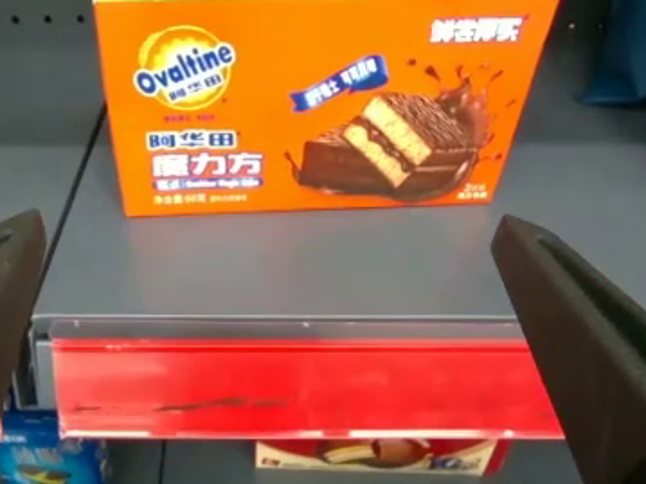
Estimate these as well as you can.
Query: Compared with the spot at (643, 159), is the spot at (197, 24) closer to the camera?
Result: Yep.
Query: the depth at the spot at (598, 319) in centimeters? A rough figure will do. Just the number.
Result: 10
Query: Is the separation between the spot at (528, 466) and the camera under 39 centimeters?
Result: Nope.
